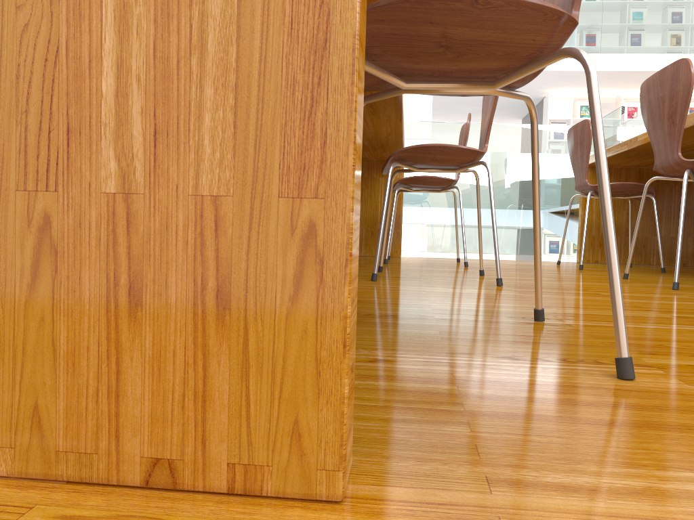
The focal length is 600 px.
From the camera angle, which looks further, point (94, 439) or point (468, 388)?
point (468, 388)

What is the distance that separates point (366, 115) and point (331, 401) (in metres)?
1.92

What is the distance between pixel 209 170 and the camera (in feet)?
1.04

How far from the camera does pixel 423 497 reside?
33 centimetres

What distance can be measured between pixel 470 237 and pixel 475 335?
2.75m

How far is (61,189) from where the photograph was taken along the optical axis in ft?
1.06

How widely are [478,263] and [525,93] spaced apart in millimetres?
2222

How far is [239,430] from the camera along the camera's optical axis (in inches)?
12.6

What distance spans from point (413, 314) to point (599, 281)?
1.22m

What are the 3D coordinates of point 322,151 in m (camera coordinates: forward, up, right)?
(0.31, 0.06, -0.01)

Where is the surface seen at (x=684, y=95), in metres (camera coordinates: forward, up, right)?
(1.80, 0.49, 1.01)

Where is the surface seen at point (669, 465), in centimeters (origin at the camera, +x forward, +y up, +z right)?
(39, -13, 21)

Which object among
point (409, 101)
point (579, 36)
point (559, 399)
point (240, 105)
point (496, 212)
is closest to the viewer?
point (240, 105)

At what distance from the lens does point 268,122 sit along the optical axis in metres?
0.31

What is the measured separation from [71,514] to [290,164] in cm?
21

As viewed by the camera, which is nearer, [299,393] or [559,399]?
[299,393]

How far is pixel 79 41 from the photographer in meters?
0.32

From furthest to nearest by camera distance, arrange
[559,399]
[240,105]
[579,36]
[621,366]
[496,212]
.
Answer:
[579,36]
[496,212]
[621,366]
[559,399]
[240,105]

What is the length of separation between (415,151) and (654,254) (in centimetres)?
231

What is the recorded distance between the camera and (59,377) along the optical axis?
330 mm

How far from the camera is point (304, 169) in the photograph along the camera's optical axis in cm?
31

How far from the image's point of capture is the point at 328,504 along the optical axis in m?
0.32

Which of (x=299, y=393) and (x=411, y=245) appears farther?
(x=411, y=245)
